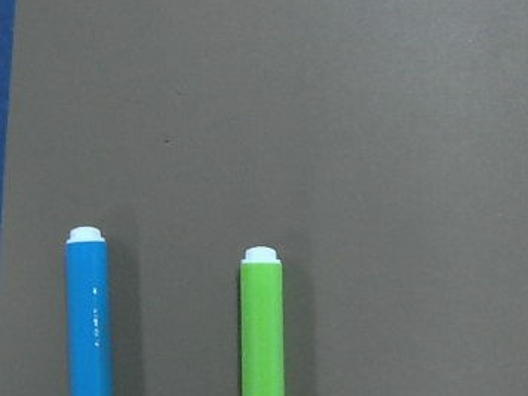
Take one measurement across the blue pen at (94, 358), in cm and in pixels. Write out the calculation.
Physical span ≈ 1.5 cm
Edge pixels: (70, 359), (110, 358)
Apparent span = √((110 - 70)² + (359 - 358)²) = 40 px
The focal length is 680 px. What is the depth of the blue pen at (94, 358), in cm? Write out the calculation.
Distance from the camera = focal length · physical span / apparent span = 680 · 1.5 / 40 = 25.5 cm
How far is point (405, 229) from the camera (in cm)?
26.5
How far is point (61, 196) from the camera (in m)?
0.281
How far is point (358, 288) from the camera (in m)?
0.262
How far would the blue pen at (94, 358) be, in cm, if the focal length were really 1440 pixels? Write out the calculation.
Distance from the camera = focal length · physical span / apparent span = 1440 · 1.5 / 40 = 54.0 cm
